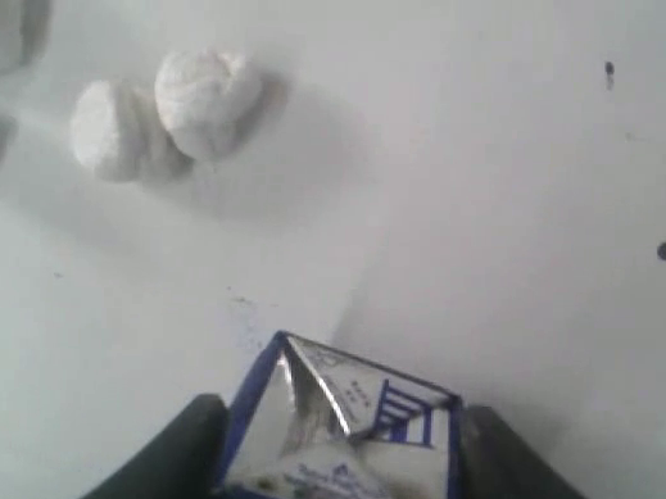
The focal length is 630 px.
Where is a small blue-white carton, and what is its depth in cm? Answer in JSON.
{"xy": [345, 477], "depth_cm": 9.7}
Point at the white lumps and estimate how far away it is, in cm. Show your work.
Location: (168, 109)
Edge pixels: (210, 50), (210, 160)
Size in the image = 160 - 50 = 110 px
Real size ≈ 2.4 cm
Distance from the camera = focal length · real size / size in the image = 630 · 2.4 / 110 = 13.7 cm
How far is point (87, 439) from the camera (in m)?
0.169
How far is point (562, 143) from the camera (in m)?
0.137
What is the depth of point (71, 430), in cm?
16.8
